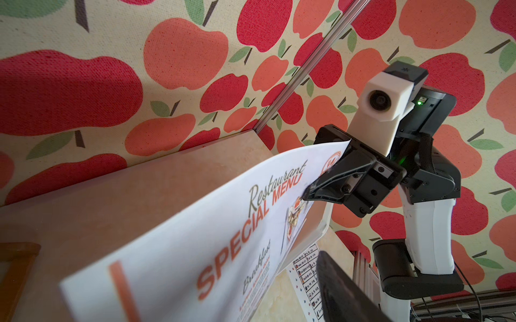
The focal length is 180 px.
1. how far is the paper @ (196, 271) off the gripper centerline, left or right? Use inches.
0.8 inches to the left
